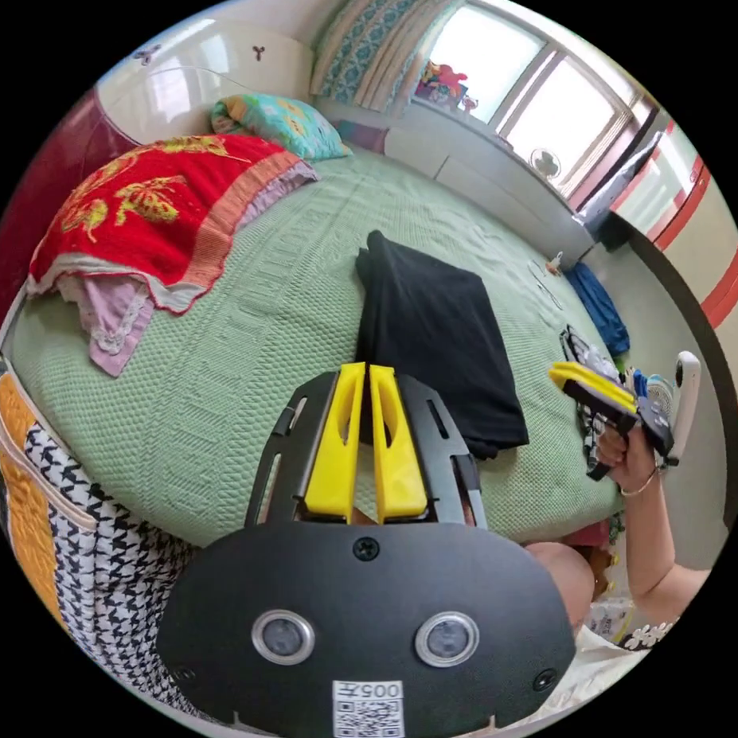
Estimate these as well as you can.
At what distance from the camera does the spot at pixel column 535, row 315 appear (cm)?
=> About 54.9 cm
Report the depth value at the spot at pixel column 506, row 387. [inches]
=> About 13.0 in
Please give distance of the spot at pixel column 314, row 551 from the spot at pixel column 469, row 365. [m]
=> About 0.323 m
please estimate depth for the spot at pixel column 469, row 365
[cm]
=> About 31.6 cm
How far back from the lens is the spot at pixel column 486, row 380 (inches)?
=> About 12.4 in
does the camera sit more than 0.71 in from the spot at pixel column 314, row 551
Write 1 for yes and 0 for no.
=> 1
